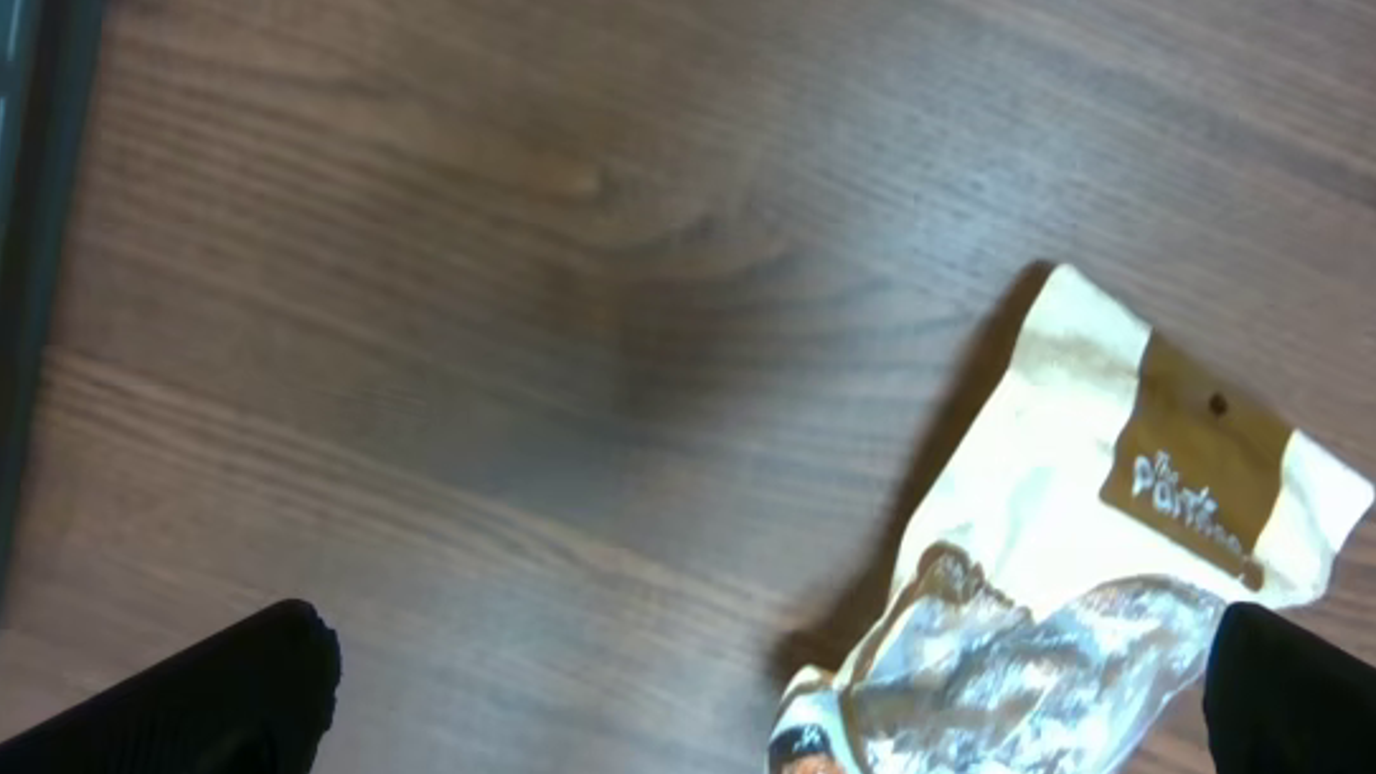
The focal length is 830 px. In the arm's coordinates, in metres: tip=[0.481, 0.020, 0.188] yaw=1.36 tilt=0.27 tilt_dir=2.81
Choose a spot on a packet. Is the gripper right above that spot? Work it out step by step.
Packet: at (1133, 506)
Spot straight below the gripper: (733, 350)
Gap right in the image: about 0.129 m
Gap up in the image: about -0.044 m
Image right, in the arm's axes = (cos(yaw), sin(yaw)) = (cos(1.36), sin(1.36)) = (0.209, 0.978)
Image up, in the arm's axes = (-sin(yaw), cos(yaw)) = (-0.978, 0.209)
Move = gap right * image right + gap up * image up = 0.129 * (0.209, 0.978) + (-0.044) * (-0.978, 0.209) = (0.070, 0.117) m
Target = tip + move = (0.481, 0.020) + (0.070, 0.117) = (0.551, 0.137) m
Length of the move = sqrt(0.070^2 + 0.117^2) = 0.136 m
Lined up (within 0.02 m)? 0.136 >= 0.02, so no
